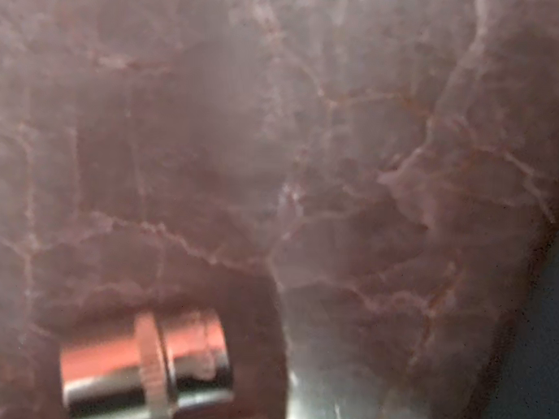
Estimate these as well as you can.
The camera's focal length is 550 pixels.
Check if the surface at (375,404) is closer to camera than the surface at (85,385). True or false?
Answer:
False.
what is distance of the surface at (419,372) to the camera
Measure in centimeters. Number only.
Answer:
11.3
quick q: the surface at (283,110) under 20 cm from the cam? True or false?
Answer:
True.
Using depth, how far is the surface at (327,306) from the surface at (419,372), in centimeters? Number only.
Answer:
2.2
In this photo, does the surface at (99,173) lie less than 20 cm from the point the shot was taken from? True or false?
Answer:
True.
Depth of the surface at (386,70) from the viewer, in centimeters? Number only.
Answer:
9.5
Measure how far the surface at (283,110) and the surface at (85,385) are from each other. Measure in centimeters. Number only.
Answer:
5.1
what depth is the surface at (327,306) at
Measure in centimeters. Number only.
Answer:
10.3
